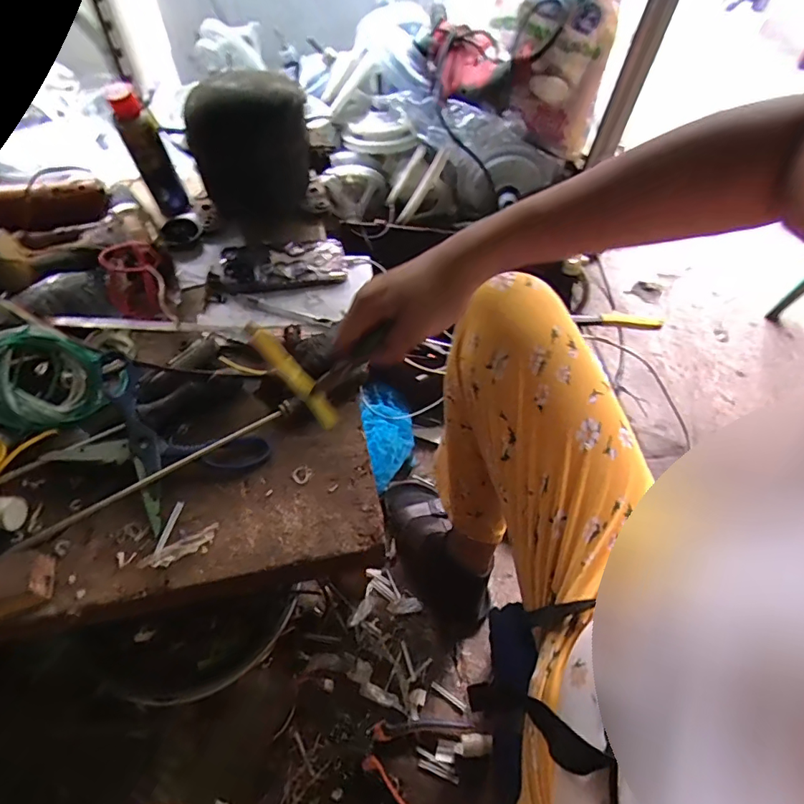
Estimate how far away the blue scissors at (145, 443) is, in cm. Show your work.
Opposite edges: (134, 367), (33, 545)
True span parallel to the image plane ≈ 21.0 cm
Span in the image = sqrt((134 - 33)^2 + (545 - 367)^2) = 205 px
Focal length ≈ 480 px
Depth = focal length * true span / span in the image = 480 * 21.0 / 205 = 49.2 cm
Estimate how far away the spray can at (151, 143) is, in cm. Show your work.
Opposite edges: (114, 83), (181, 215)
True span parallel to the image plane ≈ 20.4 cm
Span in the image = sqrt((181 - 114)^2 + (215 - 83)^2) = 148 px
Depth = focal length * true span / span in the image = 480 * 20.4 / 148 = 66.2 cm
